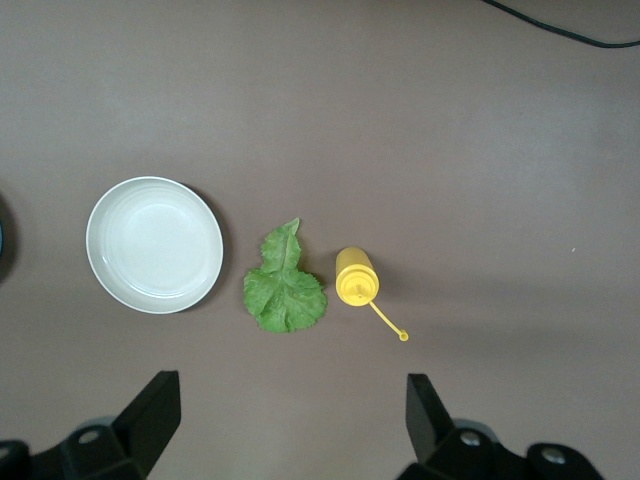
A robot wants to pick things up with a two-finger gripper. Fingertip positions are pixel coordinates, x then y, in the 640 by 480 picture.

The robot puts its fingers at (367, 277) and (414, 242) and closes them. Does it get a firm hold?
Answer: No

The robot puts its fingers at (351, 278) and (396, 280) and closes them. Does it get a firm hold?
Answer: No

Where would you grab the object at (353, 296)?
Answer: [[327, 285], [385, 274]]

